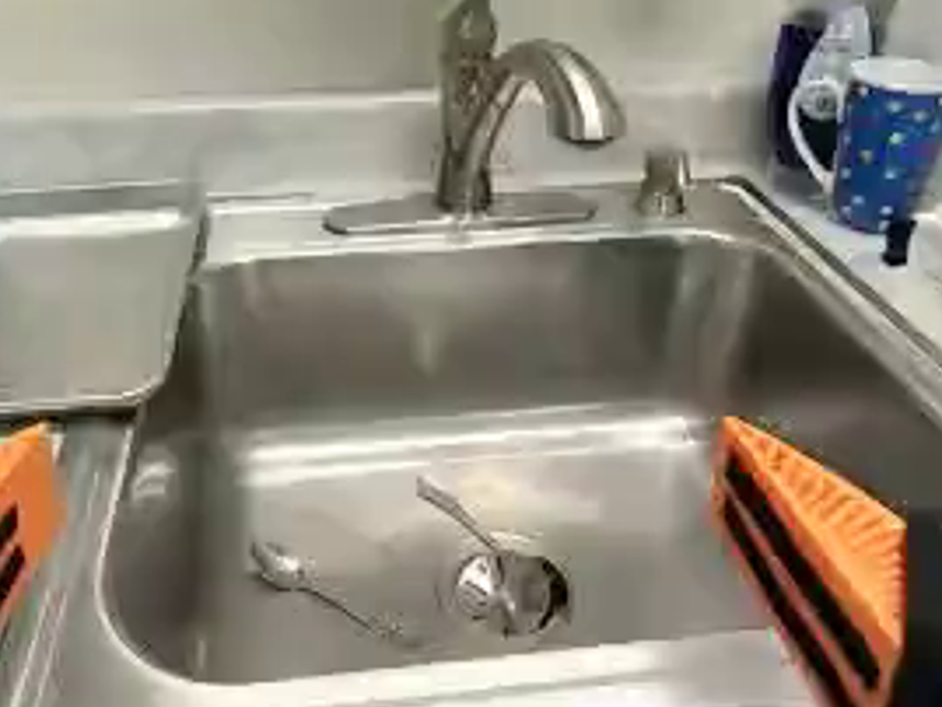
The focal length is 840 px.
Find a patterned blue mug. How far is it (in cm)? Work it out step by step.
Pixel: (891, 141)
Edges: (837, 214), (889, 58)
Span in pixels = √((889 - 837)² + (214 - 58)²) = 164 px
Physical span ≈ 14.5 cm
Depth = focal length × physical span / span in pixels = 840 × 14.5 / 164 = 74.3 cm
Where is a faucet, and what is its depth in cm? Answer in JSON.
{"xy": [474, 99], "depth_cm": 70.3}
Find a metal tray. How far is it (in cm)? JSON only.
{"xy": [22, 299], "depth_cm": 69.8}
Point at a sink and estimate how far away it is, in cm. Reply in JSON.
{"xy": [625, 341], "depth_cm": 82.0}
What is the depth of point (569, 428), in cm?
82.8
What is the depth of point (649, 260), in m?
0.79
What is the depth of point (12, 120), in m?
0.80
